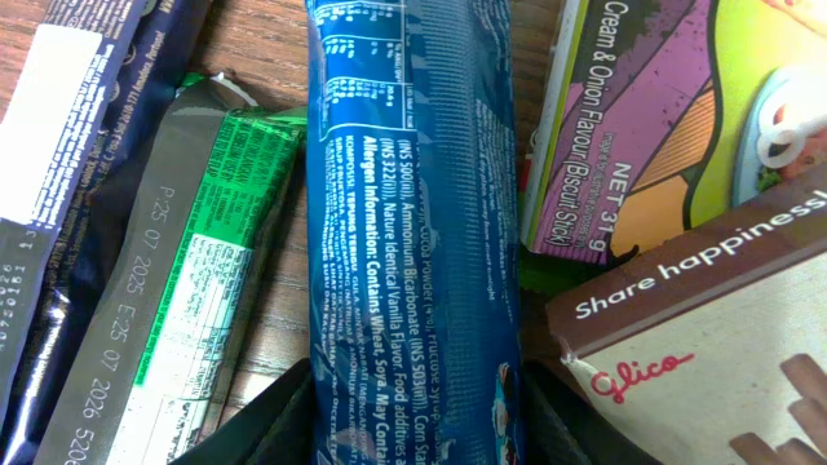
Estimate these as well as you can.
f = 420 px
**Question:** What's the distance to the blue snack pack at pixel (411,191) from the camera position?
**Answer:** Estimated at 70 millimeters.

**Question:** How does the arm need to move the fingertips, in the gripper frame, to reach the Pocky box at pixel (685,123)?
**Answer:** Approximately 52 millimeters right, 56 millimeters up and 10 millimeters forward.

**Question:** What's the planar correction from the current tool axis to the dark blue pack at pixel (87,246)?
**Answer:** Needs 67 millimeters left and 32 millimeters up to point at the dark blue pack at pixel (87,246).

**Question:** the move, not forward, that aims the claw at the blue snack pack at pixel (411,191)?
**Answer:** 0 millimeters left and 48 millimeters up.

